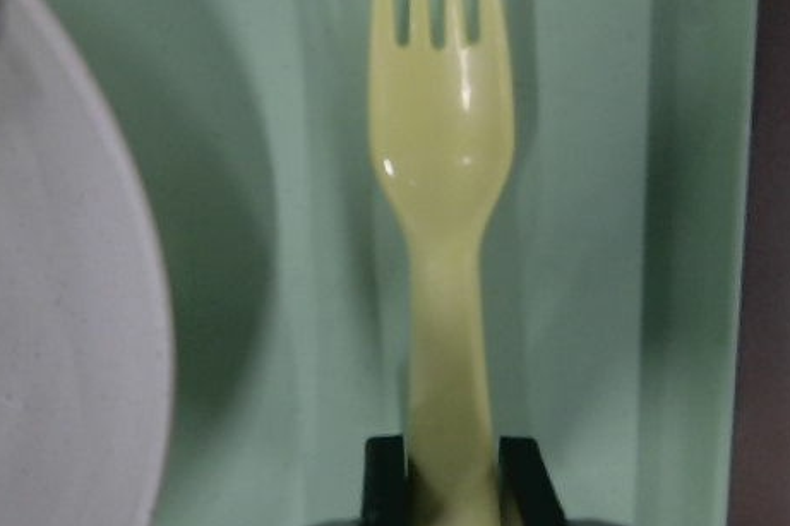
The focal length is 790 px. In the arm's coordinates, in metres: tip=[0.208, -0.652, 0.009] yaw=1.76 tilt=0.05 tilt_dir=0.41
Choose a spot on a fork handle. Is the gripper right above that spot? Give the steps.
Fork handle: pixel (454, 497)
Going straight down, the gripper lands at: (453, 494)
Error right in the picture ≈ -0.001 m
Error up in the picture ≈ 0.007 m
Picture right, in the arm's axes = (cos(yaw), sin(yaw)) = (cos(1.76), sin(1.76)) = (-0.188, 0.982)
Picture up, in the arm's axes = (-sin(yaw), cos(yaw)) = (-0.982, -0.188)
Move = error right · picture right + error up · picture up = -0.001 · (-0.188, 0.982) + 0.007 · (-0.982, -0.188) = (-0.007, -0.002) m
Target = tip + move = (0.208, -0.652) + (-0.007, -0.002) = (0.201, -0.654) m
Length of the move = √((-0.007)² + (-0.002)²) = 0.007 m
Lined up (within 0.02 m)? 0.007 < 0.02, so yes
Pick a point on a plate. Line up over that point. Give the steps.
Plate: pixel (5, 331)
Going straight down, the gripper lands at: (453, 494)
Error right in the picture ≈ -0.087 m
Error up in the picture ≈ 0.035 m
Picture right, in the arm's axes = (cos(yaw), sin(yaw)) = (cos(1.76), sin(1.76)) = (-0.188, 0.982)
Picture up, in the arm's axes = (-sin(yaw), cos(yaw)) = (-0.982, -0.188)
Move = error right · picture right + error up · picture up = -0.087 · (-0.188, 0.982) + 0.035 · (-0.982, -0.188) = (-0.018, -0.092) m
Target = tip + move = (0.208, -0.652) + (-0.018, -0.092) = (0.190, -0.744) m
Length of the move = √((-0.018)² + (-0.092)²) = 0.094 m
Already lined up (within 0.02 m)? 0.094 ≥ 0.02, so no
